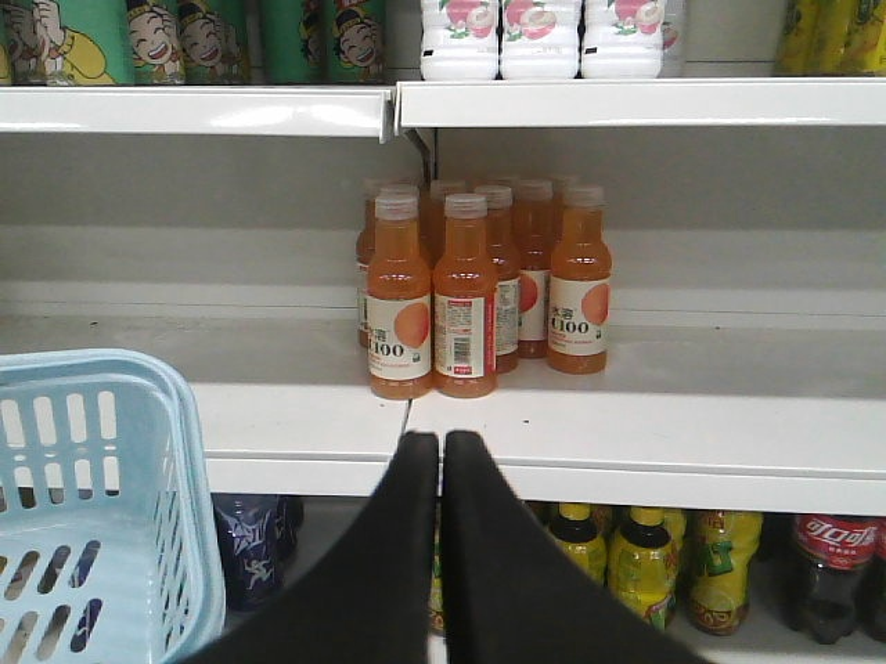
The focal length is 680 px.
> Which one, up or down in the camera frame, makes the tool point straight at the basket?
down
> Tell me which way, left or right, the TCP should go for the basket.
left
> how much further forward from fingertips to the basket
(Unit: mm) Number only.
241
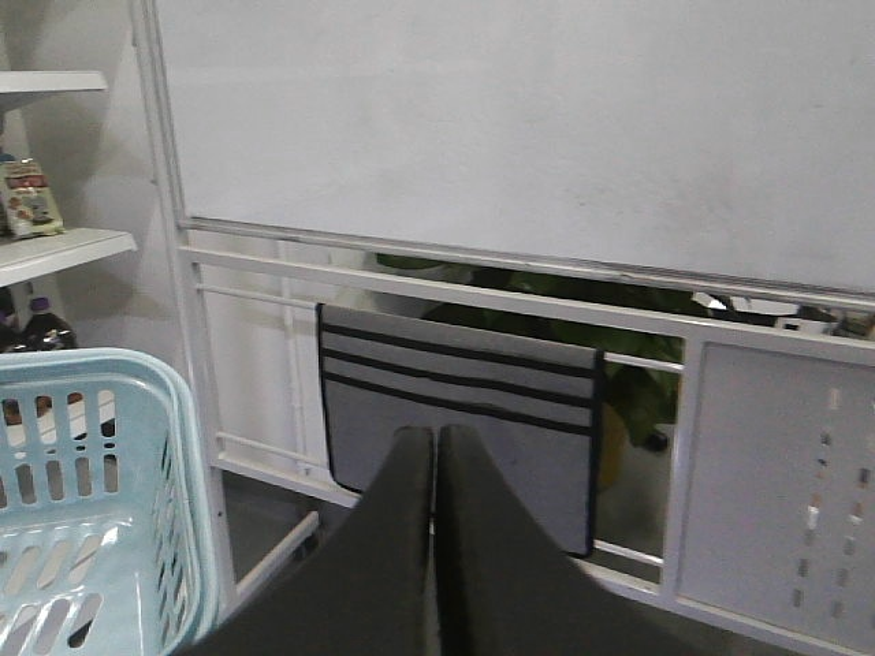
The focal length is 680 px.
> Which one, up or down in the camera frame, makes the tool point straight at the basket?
down
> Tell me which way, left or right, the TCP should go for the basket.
left
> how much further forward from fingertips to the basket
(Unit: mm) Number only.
241
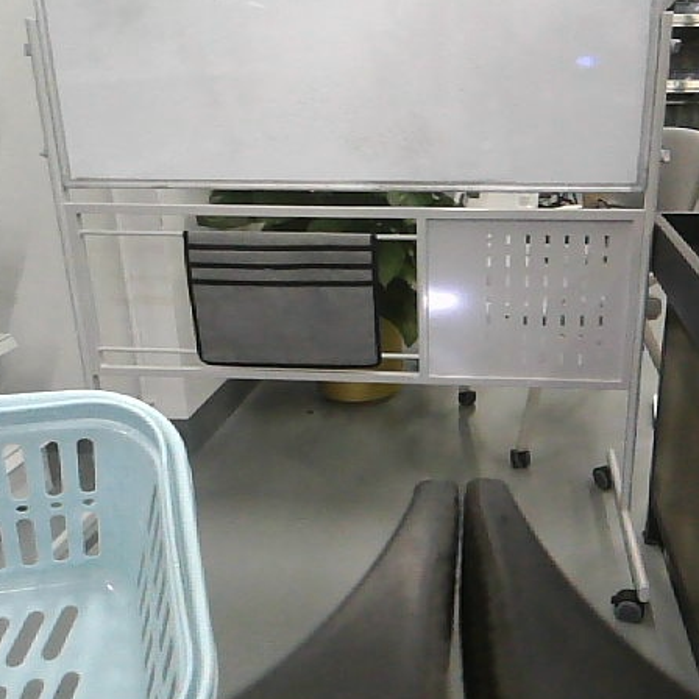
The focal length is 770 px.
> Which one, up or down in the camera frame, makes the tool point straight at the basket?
down
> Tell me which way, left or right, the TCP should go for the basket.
left
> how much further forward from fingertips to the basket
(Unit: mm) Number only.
231
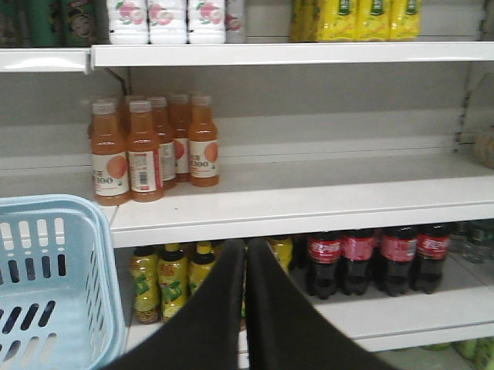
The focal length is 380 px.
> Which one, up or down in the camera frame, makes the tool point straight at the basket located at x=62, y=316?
down
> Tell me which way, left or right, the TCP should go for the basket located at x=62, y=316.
left
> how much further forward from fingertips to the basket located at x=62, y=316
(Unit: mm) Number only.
252
